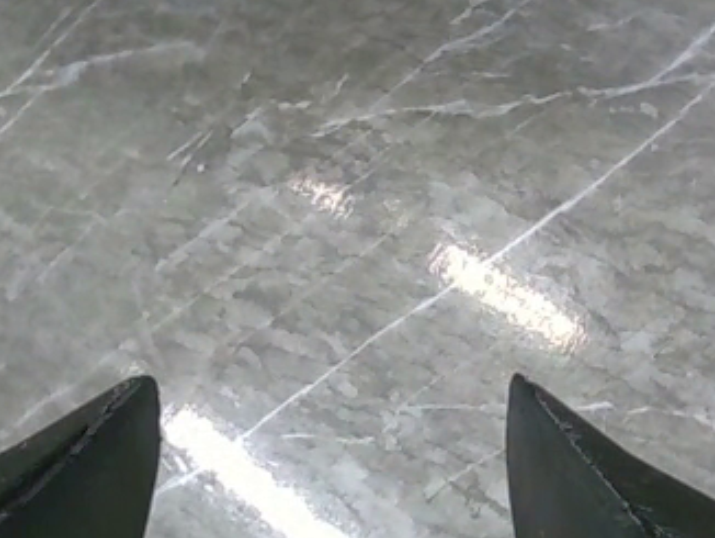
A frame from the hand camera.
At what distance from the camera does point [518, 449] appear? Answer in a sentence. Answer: I'd say 13.2 centimetres.
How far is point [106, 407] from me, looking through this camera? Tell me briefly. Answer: 12.5 centimetres, roughly.
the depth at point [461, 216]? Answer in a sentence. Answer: I'd say 40.9 centimetres.
